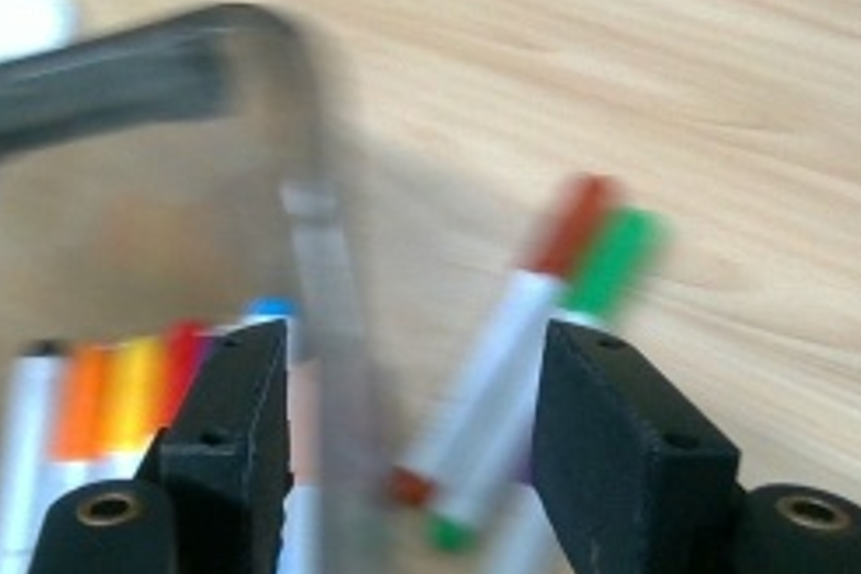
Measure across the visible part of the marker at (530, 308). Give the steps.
Real size ≈ 13.4 cm
Opposite edges: (413, 503), (608, 180)
Size in the image = sqrt((608 - 413)^2 + (503 - 180)^2) = 377 px
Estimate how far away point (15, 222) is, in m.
0.361
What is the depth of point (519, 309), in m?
0.259
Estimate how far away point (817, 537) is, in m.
0.066
